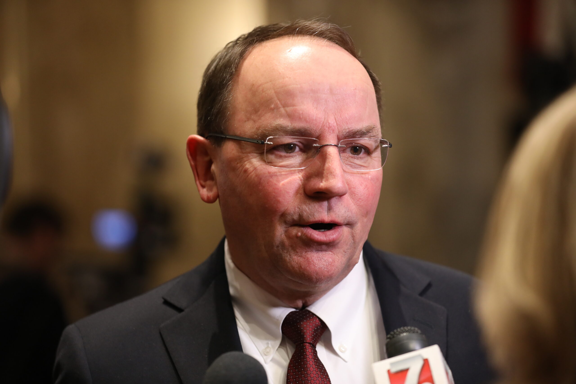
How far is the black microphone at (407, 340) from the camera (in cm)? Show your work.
Edges: (385, 350), (426, 338)
Real span across the line of sight ≈ 3.5 cm
Span in pixels = √((426 − 385)² + (350 − 338)²) = 43 px
Focal length ≈ 2540 px
Distance = focal length × real span / span in pixels = 2540 × 3.5 / 43 = 206.7 cm
